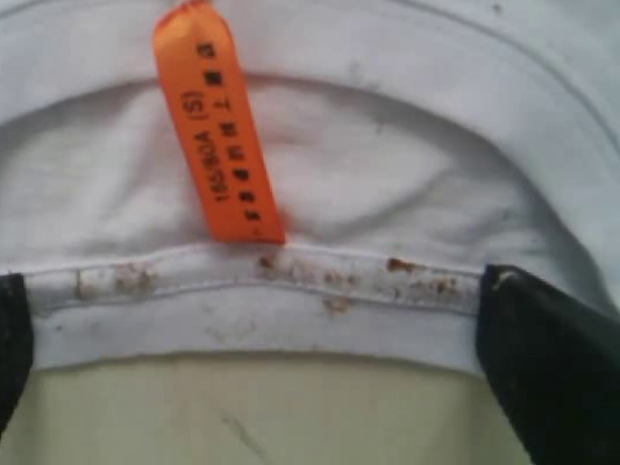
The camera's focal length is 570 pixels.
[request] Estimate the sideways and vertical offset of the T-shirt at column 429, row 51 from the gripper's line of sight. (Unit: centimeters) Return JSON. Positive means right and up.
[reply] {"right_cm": 3.2, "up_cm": 5.3}
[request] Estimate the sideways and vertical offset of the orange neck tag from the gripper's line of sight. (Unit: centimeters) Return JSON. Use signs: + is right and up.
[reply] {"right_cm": -0.8, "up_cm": 5.2}
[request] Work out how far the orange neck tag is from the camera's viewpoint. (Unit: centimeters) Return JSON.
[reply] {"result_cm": 9.0}
